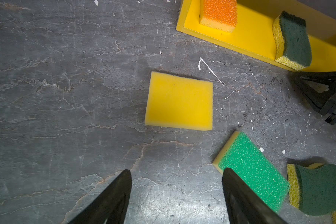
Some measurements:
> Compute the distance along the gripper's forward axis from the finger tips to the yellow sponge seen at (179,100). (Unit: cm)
10.4 cm
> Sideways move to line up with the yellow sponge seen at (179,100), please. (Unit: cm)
0.4 cm to the right
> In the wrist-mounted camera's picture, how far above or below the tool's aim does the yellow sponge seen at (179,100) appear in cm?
1.3 cm up
